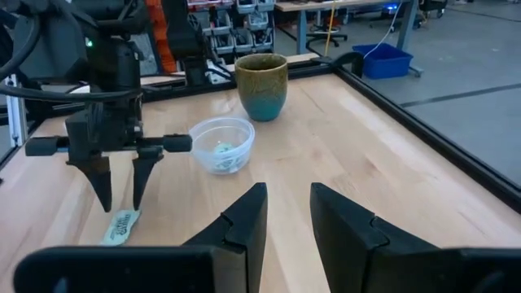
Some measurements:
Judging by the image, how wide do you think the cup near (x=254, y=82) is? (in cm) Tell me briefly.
The cup near (x=254, y=82) is roughly 9.1 centimetres across.
